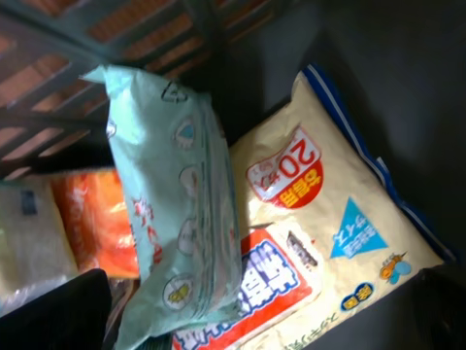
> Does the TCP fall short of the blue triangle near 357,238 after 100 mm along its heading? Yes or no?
no
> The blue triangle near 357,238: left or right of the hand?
right
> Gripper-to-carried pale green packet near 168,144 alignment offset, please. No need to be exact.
left by 31 mm and up by 33 mm
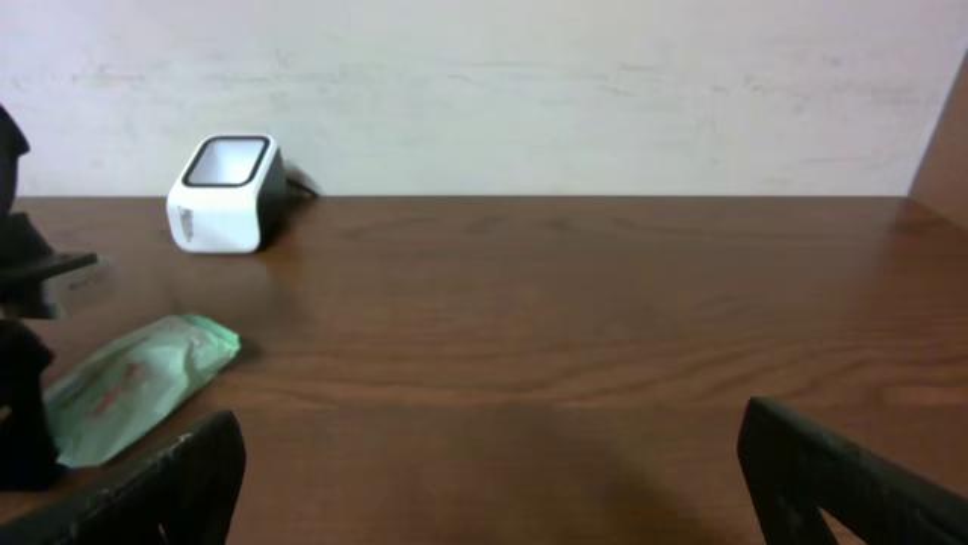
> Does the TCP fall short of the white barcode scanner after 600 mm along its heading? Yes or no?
no
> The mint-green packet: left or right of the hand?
left
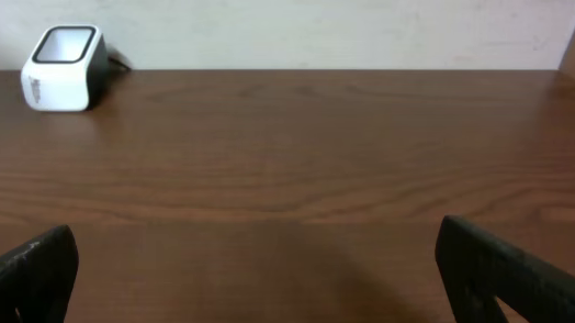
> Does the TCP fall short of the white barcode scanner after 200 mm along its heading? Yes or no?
yes
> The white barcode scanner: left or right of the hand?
left
